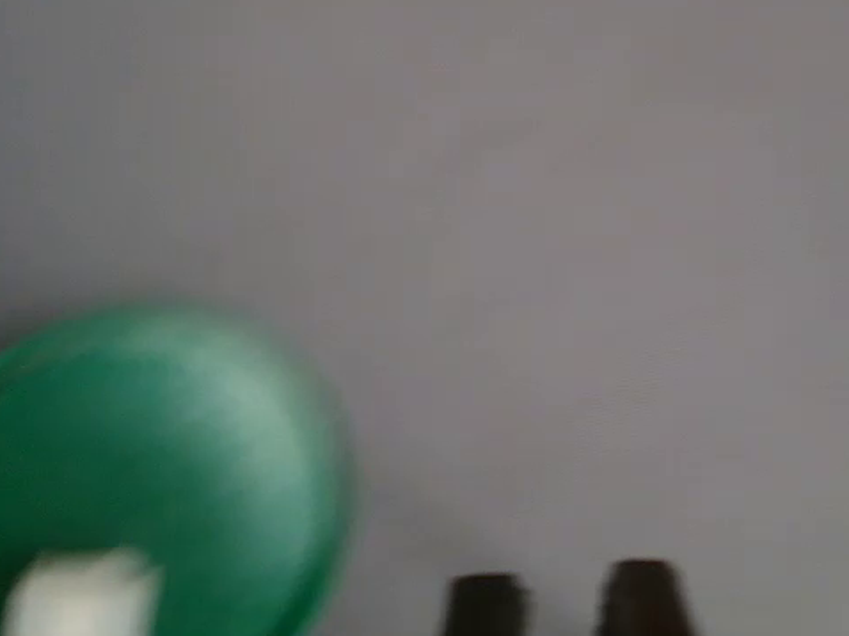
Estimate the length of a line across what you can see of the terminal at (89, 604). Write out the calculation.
Physical size ≈ 2.9 cm
Endpoints: (7, 604), (153, 604)
Size in the image = 153 − 7 = 146 px
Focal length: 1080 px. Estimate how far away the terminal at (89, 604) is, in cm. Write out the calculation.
Depth = focal length × physical size / size in the image = 1080 × 2.9 / 146 = 21.5 cm
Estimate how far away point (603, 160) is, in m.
0.26
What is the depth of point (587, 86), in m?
0.26
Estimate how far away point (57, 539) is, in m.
0.22
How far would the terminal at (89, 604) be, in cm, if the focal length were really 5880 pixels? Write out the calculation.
Depth = focal length × physical size / size in the image = 5880 × 2.9 / 146 = 116.8 cm
